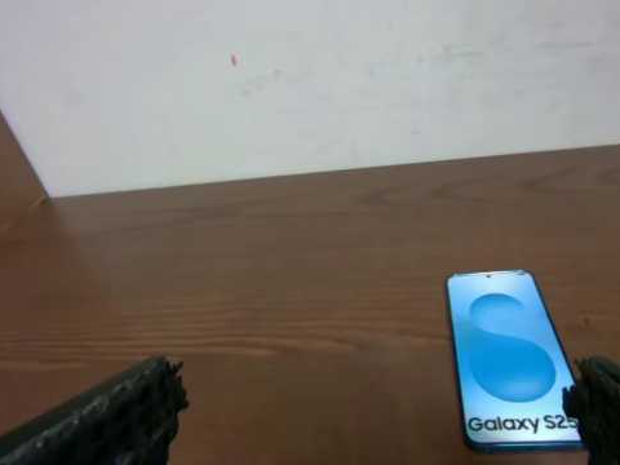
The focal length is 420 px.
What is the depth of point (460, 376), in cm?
28.2
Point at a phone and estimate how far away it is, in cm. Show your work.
Position in the image: (514, 373)
Edges: (458, 368), (565, 355)
Apparent size = sqrt((565 - 458)**2 + (368 - 355)**2) = 108 px
True size ~ 7.3 cm
Distance from the camera = focal length * true size / apparent size = 420 * 7.3 / 108 = 28.4 cm
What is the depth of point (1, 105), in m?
0.583
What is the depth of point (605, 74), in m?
0.546
